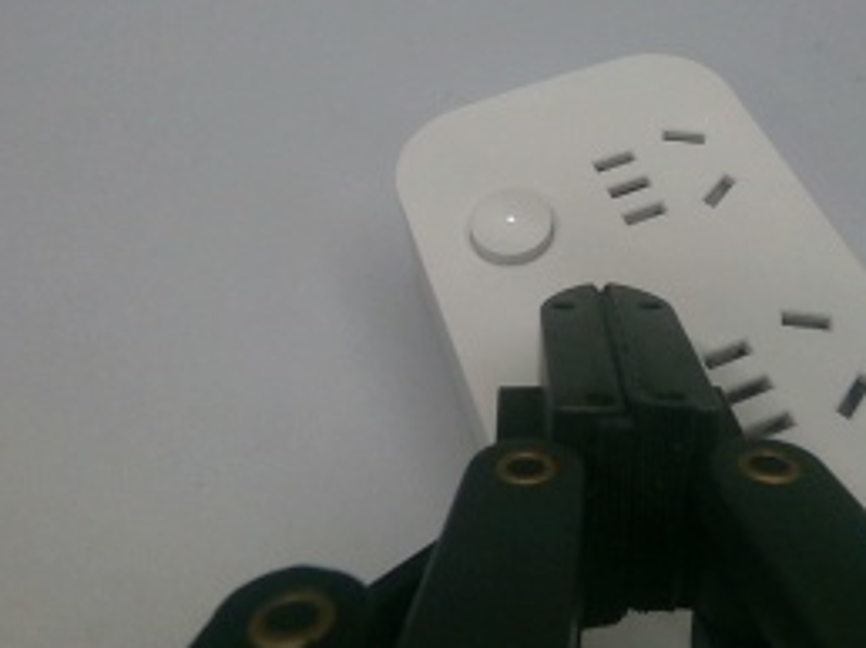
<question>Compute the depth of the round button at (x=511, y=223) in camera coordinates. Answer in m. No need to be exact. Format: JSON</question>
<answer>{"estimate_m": 0.13}</answer>
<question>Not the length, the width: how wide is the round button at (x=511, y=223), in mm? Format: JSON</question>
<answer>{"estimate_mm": 15}</answer>
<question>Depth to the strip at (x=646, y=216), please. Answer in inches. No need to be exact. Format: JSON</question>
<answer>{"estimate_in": 5}</answer>
